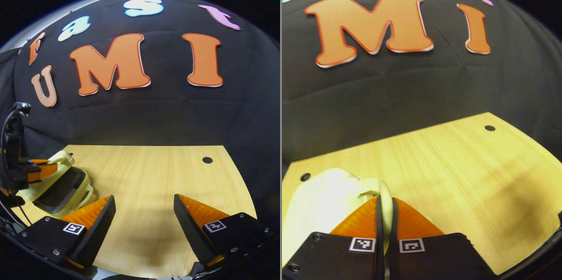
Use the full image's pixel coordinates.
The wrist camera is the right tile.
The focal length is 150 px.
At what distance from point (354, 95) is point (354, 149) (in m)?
0.27

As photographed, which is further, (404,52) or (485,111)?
(485,111)

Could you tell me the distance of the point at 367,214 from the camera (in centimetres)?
9.7

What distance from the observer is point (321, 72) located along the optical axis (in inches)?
12.29

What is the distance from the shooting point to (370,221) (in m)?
0.09

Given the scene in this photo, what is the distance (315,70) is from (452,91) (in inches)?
21.06

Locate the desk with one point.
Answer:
(459, 174)

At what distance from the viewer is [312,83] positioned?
31.8cm

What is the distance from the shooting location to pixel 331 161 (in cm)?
50.0

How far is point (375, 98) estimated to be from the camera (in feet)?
1.50

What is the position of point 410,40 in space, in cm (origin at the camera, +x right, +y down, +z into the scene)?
(-0.9, -37.3, 36.5)

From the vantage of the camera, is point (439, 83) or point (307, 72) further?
point (439, 83)

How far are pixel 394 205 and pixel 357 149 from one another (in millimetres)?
504

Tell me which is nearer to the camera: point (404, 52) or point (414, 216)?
point (414, 216)

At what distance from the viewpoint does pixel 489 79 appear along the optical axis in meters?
0.63

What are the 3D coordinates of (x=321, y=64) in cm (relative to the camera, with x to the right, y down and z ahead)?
(-28.0, -26.6, 29.0)

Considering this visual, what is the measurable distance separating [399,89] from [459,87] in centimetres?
28.0

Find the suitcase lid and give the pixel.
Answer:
(325, 201)

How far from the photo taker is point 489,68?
1.923 feet
